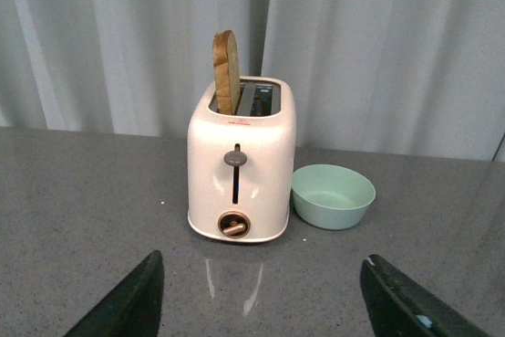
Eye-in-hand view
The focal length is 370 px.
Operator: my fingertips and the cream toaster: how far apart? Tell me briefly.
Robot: The separation between the fingertips and the cream toaster measures 0.268 m.
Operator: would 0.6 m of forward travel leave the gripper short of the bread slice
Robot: nope
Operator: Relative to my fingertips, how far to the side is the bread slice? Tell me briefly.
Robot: Measured left/right from the fingertips, the bread slice sits 0.009 m to the left.
